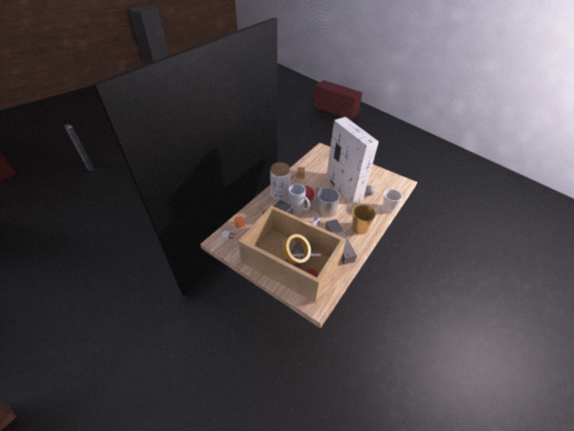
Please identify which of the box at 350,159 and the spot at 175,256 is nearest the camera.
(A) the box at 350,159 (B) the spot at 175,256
A
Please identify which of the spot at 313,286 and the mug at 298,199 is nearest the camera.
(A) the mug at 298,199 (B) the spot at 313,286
B
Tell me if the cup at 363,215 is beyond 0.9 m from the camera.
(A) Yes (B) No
A
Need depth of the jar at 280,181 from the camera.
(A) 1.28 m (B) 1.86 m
A
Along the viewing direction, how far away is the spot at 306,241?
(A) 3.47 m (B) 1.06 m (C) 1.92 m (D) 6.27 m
B
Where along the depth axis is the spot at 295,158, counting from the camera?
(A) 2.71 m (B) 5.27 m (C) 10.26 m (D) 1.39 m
A
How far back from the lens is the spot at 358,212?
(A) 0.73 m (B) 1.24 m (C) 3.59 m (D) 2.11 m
B
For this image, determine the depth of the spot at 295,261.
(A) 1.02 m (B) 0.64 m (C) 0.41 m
A
